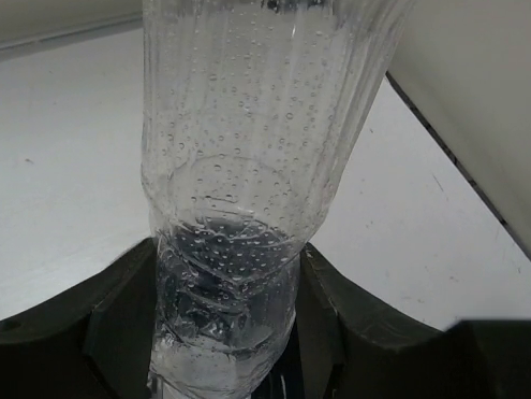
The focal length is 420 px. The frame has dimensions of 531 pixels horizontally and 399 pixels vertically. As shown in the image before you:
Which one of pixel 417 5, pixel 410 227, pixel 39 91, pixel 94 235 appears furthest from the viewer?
pixel 417 5

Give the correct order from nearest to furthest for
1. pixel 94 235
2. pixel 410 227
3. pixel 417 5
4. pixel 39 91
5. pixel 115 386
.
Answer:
pixel 115 386
pixel 94 235
pixel 39 91
pixel 410 227
pixel 417 5

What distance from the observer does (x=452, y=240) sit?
0.645 m

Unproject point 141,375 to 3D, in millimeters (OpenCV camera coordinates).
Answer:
(-33, 47, 111)

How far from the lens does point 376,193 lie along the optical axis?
64.5cm

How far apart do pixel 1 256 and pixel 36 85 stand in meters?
0.251

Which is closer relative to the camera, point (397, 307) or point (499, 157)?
point (397, 307)

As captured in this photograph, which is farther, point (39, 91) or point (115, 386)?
point (39, 91)

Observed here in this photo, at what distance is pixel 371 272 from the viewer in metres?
0.582

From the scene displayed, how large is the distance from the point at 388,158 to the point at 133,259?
615mm

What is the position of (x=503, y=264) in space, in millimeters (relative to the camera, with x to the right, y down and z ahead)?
(361, 98, 653)

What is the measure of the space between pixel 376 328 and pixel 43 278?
1.575 feet

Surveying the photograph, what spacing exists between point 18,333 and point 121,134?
0.542m

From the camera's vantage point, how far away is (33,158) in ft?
1.715

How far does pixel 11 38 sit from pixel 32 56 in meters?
0.048

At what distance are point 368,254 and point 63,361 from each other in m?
0.560

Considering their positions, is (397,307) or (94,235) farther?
(397,307)

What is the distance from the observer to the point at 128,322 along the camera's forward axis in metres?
0.098

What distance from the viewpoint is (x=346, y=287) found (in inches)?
3.94

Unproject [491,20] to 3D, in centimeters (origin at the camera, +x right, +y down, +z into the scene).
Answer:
(34.9, -27.6, 66.6)

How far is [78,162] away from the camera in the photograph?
0.537m

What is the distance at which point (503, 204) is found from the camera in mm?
756

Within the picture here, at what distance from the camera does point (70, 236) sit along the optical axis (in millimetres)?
492
